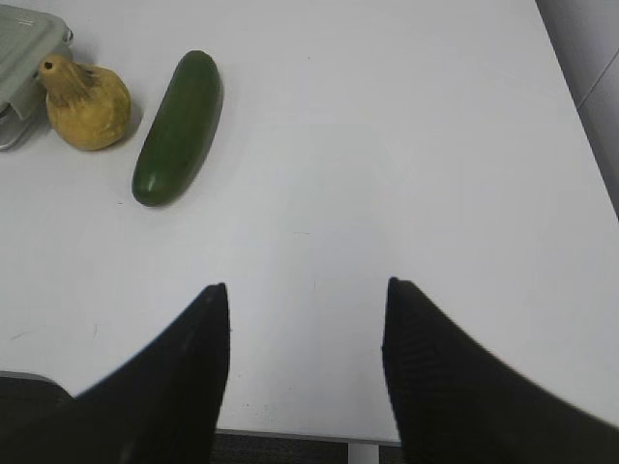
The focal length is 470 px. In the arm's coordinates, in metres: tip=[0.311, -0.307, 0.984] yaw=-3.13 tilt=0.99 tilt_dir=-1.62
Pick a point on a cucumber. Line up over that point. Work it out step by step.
Cucumber: at (177, 126)
Spot straight below the gripper: (271, 437)
Gap right in the image ≈ -0.087 m
Gap up in the image ≈ 0.239 m
Image right, in the arm's axes = (cos(yaw), sin(yaw)) = (cos(-3.13), sin(-3.13)) = (-1.000, -0.012)
Image up, in the arm's axes = (-sin(yaw), cos(yaw)) = (0.012, -1.000)
Move = gap right · image right + gap up · image up = -0.087 · (-1.000, -0.012) + 0.239 · (0.012, -1.000) = (0.090, -0.238) m
Target = tip + move = (0.311, -0.307) + (0.090, -0.238) = (0.401, -0.545) m
Distance to move = √(0.090² + (-0.238)²) = 0.254 m
Lined up already (within 0.02 m)? 0.254 ≥ 0.02, so no
